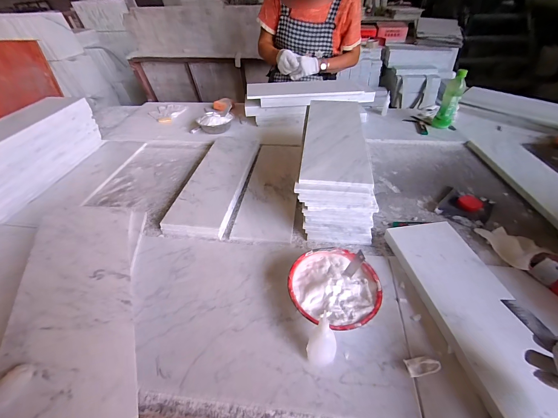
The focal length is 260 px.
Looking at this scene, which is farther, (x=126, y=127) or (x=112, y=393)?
(x=126, y=127)

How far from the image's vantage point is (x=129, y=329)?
41.6 centimetres

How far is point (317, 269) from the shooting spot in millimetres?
527

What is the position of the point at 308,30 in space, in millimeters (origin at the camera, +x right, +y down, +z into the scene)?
(137, -825, 1215)

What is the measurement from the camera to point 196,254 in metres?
0.603

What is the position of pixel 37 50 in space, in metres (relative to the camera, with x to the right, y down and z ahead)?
(-1.747, -1.143, 1.897)

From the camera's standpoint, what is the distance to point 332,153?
2.051 feet

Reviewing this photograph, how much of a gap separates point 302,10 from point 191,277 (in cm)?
123.7

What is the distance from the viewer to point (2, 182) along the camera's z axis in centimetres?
72.0

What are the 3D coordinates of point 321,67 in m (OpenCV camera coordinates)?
(0.203, -0.676, 1.256)

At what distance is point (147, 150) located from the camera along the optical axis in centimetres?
99.7

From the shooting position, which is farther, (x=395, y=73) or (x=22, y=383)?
(x=395, y=73)

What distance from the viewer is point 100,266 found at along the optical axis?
0.489 meters

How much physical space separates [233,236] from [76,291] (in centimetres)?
32.0

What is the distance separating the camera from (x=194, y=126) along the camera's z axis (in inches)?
42.55

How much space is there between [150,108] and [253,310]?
1.196m

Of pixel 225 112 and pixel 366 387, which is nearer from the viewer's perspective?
pixel 366 387

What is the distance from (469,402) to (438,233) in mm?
317

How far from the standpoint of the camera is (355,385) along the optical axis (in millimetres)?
412

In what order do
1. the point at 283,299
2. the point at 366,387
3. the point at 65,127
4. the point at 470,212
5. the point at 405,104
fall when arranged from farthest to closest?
1. the point at 405,104
2. the point at 65,127
3. the point at 470,212
4. the point at 283,299
5. the point at 366,387

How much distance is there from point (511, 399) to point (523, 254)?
320 millimetres

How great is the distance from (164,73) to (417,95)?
2023 mm

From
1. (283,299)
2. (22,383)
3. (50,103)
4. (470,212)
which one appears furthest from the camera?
(50,103)
